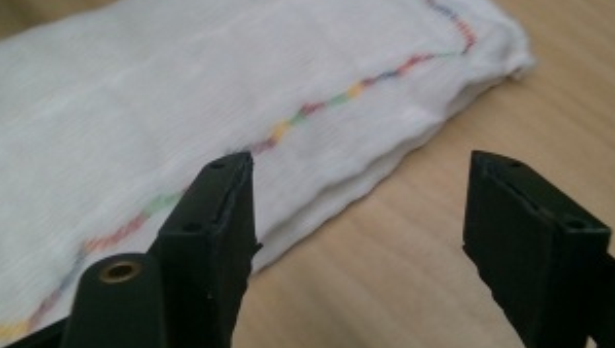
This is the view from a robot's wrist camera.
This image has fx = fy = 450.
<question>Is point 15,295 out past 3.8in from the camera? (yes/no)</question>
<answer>yes</answer>
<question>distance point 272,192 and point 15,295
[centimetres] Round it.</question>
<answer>9cm</answer>
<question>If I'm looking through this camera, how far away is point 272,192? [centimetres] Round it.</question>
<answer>16cm</answer>
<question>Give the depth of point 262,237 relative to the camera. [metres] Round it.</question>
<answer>0.15m</answer>
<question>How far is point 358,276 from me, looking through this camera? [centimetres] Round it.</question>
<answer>15cm</answer>
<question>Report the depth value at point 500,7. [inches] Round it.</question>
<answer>9in</answer>
